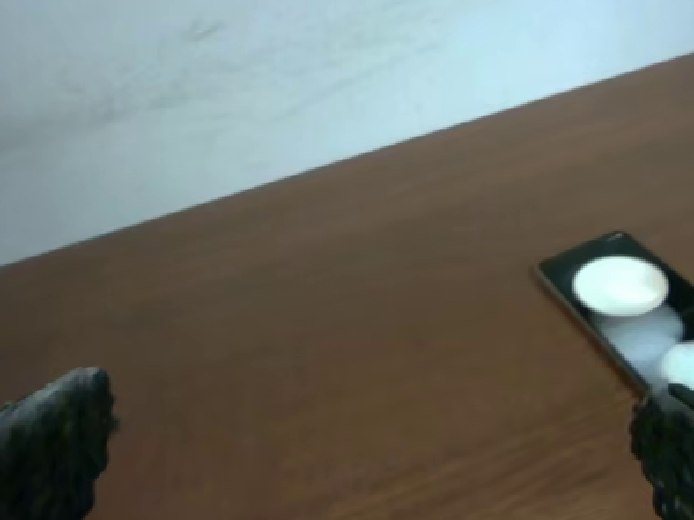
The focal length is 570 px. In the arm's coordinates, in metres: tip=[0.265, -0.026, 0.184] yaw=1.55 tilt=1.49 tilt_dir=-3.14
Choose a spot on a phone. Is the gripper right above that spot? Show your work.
Phone: pixel (673, 339)
Going straight down, the gripper lands: below the picture
Error right in the picture ≈ 0.118 m
Error up in the picture ≈ 0.174 m
Picture right, in the arm's axes = (cos(yaw), sin(yaw)) = (cos(1.55), sin(1.55)) = (0.021, 1.000)
Picture up, in the arm's axes = (-sin(yaw), cos(yaw)) = (-1.000, 0.021)
Move = error right * picture right + error up * picture up = 0.118 * (0.021, 1.000) + 0.174 * (-1.000, 0.021) = (-0.172, 0.122) m
New position = tip + move = (0.265, -0.026) + (-0.172, 0.122) = (0.093, 0.096) m
Distance to move = sqrt((-0.172)^2 + 0.122^2) = 0.211 m
Lined up (within 0.02 m)? 0.211 >= 0.02, so no
